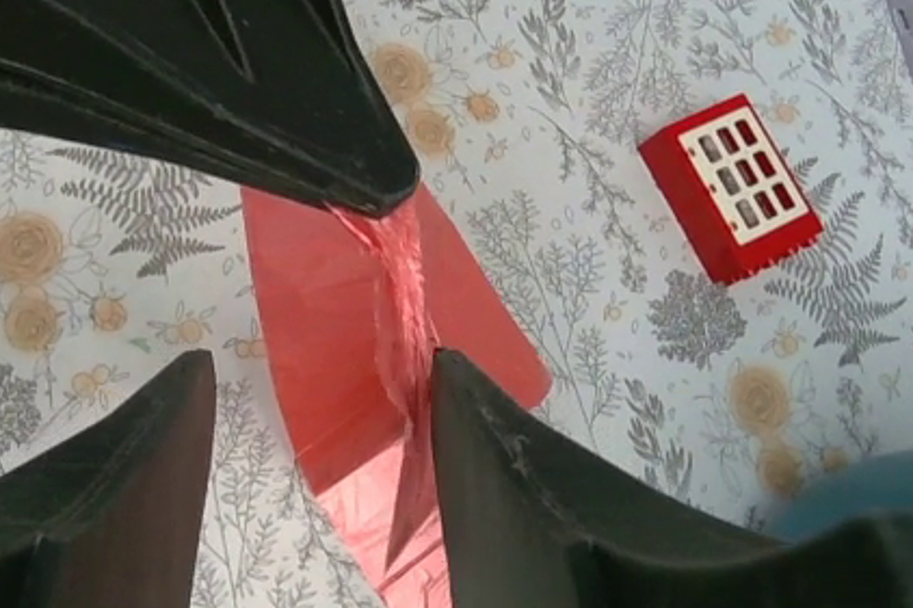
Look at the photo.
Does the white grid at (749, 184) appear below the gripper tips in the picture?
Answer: no
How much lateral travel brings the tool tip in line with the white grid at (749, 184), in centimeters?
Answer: 24.7 centimeters to the right
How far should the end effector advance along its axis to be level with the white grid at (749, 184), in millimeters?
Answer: 274 millimeters
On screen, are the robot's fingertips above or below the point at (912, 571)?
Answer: above
